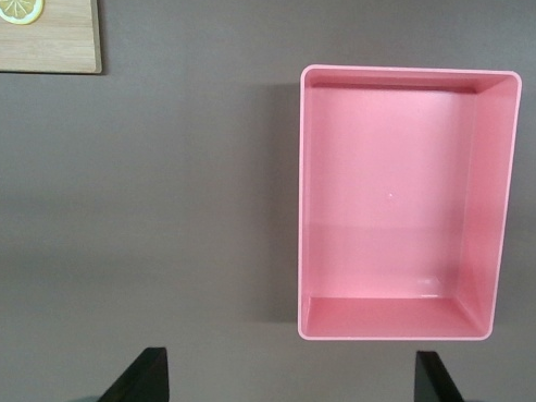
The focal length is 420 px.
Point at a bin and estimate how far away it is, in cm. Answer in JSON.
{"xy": [401, 205], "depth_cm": 58.3}
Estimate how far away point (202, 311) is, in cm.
60.7
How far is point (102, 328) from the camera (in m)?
0.608
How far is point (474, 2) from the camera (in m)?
0.529
